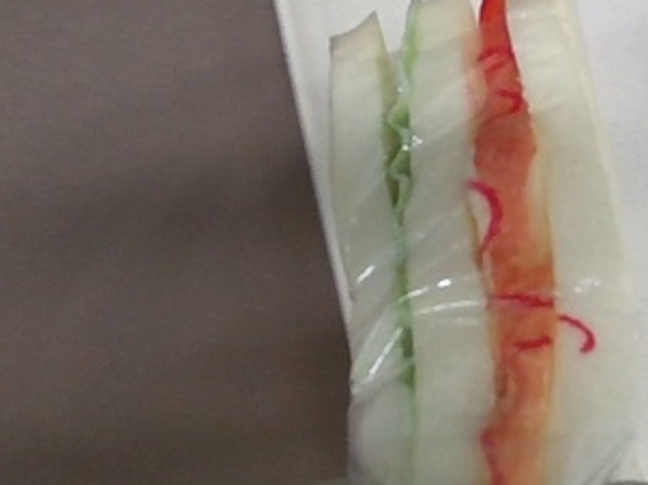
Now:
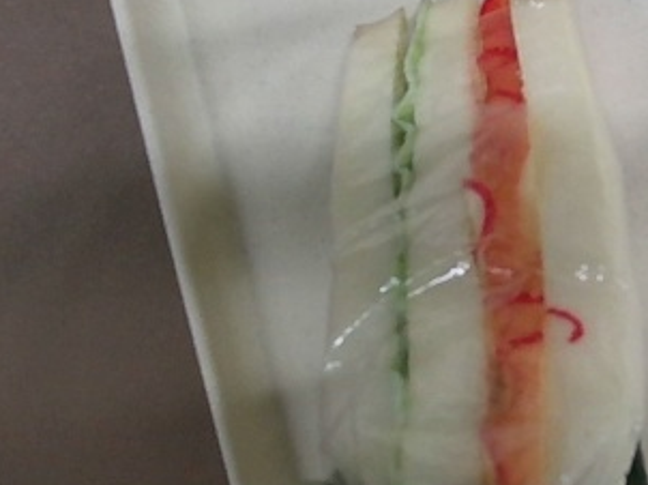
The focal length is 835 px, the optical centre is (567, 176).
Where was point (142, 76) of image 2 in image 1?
[304, 94]
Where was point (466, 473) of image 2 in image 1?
moved
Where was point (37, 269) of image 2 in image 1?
[213, 236]
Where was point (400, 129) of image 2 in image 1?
moved
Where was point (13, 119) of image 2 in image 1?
[199, 124]
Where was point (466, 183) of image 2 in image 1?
moved
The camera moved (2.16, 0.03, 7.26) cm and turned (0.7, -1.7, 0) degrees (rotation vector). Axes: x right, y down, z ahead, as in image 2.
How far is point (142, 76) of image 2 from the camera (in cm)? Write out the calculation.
In image 1: (304, 94)
Lens distortion: small
Corrected for the turn = (304, 94) rotated by (-0.7, 1.7, 0) degrees = (331, 105)
Disparity in x = 331 − 142 = 189 px
Pixels from centre = 331 − 567 = -236 px
Depth = (focal length × move right − pixels from centre × move ahead) ÷ disparity = (835 × 2.16 − (-236) × 7.26) ÷ 189 = (1803.6 − (-1713.36)) ÷ 189 = 3516.96 ÷ 189 = 18.6 cm
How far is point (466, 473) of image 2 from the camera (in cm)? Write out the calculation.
In image 1: it moved, so can't triangulate
Depth by eye ≈ 11.7 cm
